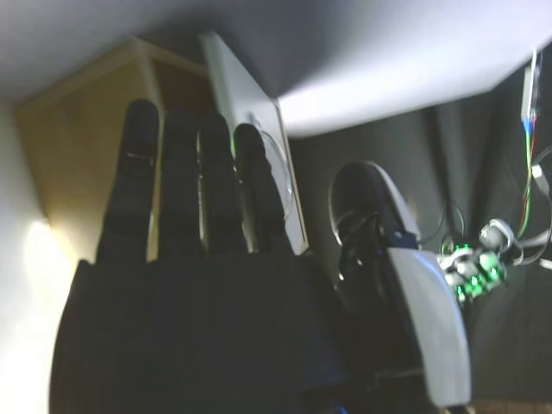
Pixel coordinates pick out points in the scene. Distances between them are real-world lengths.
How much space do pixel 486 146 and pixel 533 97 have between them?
0.432 metres

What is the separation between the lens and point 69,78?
0.812ft

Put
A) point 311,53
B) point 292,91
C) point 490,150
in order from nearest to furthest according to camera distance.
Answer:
point 311,53 < point 292,91 < point 490,150

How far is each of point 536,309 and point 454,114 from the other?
2.379 ft

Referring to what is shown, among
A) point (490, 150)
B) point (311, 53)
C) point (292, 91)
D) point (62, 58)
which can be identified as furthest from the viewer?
point (490, 150)

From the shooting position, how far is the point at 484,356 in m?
0.983

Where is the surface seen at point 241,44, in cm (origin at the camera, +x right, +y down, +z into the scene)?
(-3.4, -17.2, 26.0)

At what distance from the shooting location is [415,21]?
0.912 feet

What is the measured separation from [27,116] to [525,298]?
1.340 metres

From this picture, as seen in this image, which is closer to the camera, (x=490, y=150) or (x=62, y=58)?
(x=62, y=58)

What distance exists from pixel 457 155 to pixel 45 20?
3.383 ft

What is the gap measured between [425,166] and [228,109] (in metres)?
0.883

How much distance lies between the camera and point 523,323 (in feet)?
3.012

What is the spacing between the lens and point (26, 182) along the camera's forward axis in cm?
29.1

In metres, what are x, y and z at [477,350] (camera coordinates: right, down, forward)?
(0.748, 0.480, 0.988)

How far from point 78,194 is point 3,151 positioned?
3.71 inches

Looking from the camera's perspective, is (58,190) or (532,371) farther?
(532,371)

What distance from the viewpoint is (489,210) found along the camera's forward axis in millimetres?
885

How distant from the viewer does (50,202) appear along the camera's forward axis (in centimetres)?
29.8

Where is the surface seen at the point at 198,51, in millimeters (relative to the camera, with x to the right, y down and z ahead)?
(-75, -163, 256)

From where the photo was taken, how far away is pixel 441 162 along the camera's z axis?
35.31 inches

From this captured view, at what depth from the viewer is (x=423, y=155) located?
90.6 centimetres

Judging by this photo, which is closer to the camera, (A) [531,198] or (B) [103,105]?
(B) [103,105]
